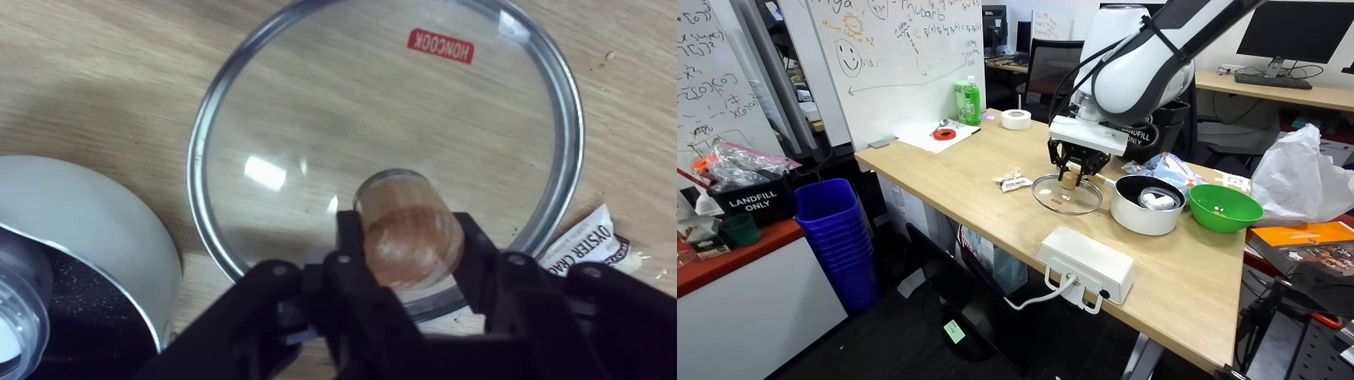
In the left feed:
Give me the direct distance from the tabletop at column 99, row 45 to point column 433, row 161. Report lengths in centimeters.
20.8 centimeters
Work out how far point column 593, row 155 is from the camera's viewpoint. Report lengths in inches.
12.2 inches
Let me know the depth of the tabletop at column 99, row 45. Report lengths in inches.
8.9 inches
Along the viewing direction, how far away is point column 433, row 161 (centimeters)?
28.9 centimeters
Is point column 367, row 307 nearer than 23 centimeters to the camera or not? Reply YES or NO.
YES
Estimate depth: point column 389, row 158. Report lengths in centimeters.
28.3 centimeters
